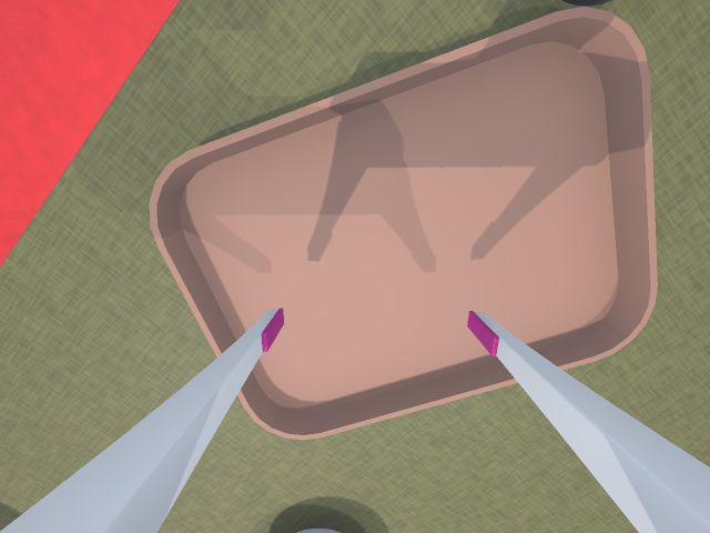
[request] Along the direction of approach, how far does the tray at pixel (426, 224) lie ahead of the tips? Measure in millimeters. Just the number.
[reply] 47
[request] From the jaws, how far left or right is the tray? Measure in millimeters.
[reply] 37 right
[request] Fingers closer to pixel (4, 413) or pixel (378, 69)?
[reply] pixel (378, 69)
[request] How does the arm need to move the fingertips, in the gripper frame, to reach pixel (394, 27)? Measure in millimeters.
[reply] 11 right; 163 up; 49 forward
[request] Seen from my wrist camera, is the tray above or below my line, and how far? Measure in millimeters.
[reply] 47 up
